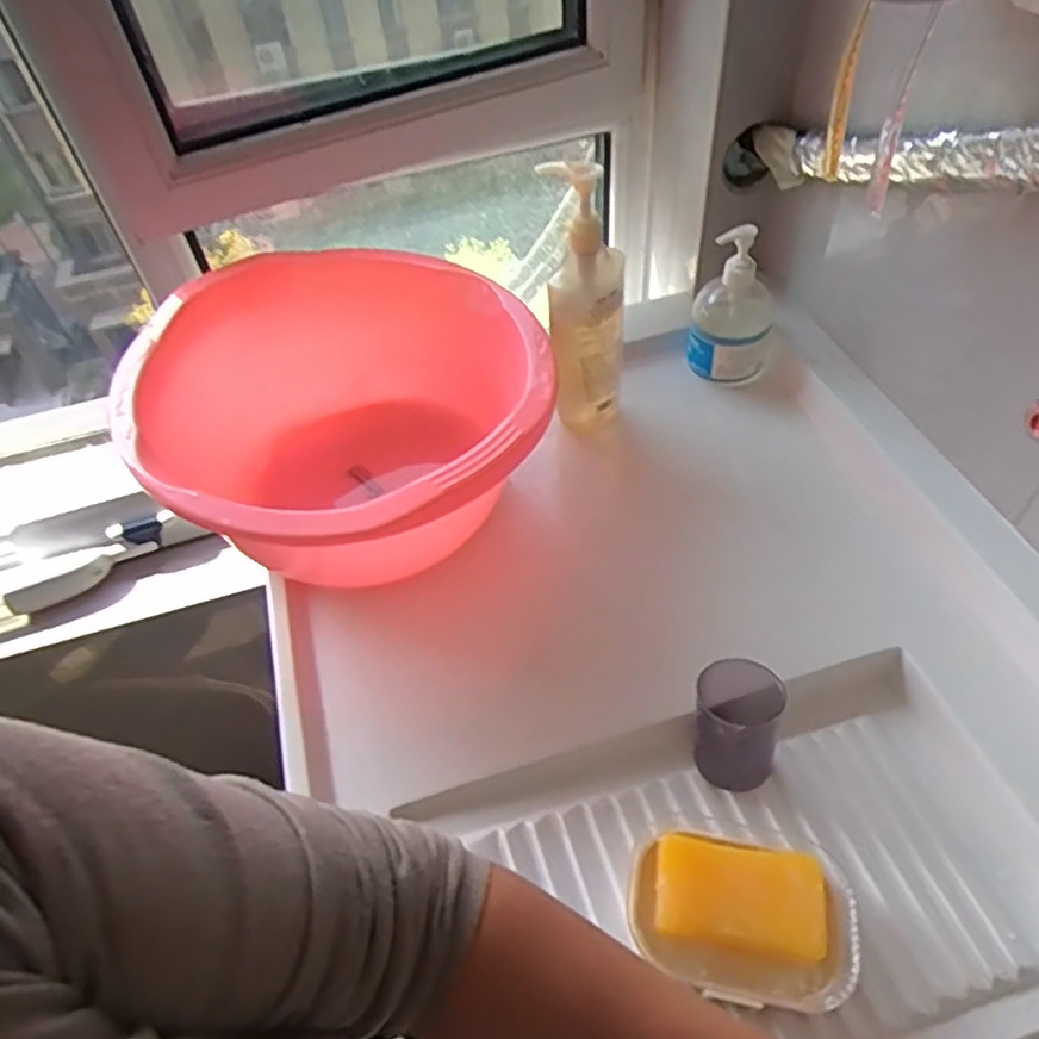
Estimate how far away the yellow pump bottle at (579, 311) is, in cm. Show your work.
Endpoints: (574, 161), (596, 428)
Real size ≈ 25.9 cm
Size in the image = √((596 - 574)² + (428 - 161)²) = 268 px
Focal length ≈ 740 px
Distance = focal length · real size / size in the image = 740 · 25.9 / 268 = 71.5 cm
